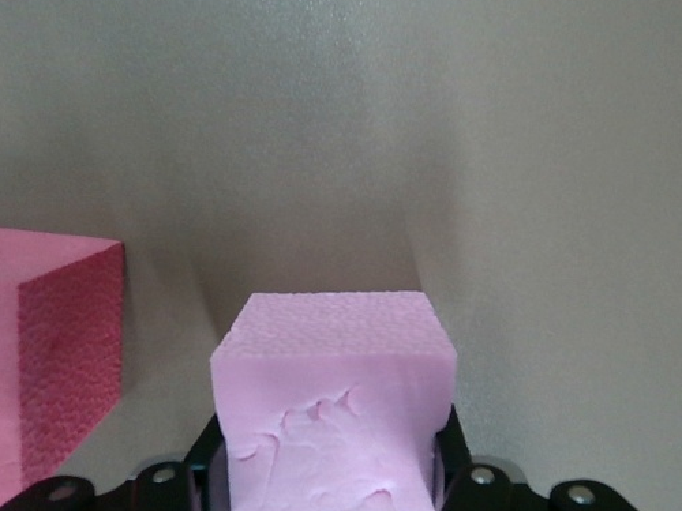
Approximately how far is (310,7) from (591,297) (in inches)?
5.45

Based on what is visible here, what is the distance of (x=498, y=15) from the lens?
167mm

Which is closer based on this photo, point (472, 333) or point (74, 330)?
point (74, 330)

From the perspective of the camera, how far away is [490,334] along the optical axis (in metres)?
0.19

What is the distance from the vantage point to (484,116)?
0.568 feet

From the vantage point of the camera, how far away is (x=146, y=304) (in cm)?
18.7

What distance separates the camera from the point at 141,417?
19.5 centimetres

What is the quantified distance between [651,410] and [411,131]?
0.455 feet

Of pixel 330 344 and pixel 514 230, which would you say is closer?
pixel 330 344

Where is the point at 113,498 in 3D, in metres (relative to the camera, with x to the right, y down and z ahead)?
(-0.049, 0.053, 0.117)

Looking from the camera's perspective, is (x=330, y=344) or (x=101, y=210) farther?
(x=101, y=210)

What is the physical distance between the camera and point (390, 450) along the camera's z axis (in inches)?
5.38

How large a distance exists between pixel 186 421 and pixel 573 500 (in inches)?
5.44

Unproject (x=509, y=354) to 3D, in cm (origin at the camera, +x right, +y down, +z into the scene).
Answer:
(6.1, 3.6, 19.0)

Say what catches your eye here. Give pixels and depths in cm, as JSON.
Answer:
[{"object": "pink block", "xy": [333, 427], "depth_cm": 13.5}]

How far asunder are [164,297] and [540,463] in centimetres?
15.2

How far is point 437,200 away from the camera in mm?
179

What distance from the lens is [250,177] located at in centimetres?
17.8
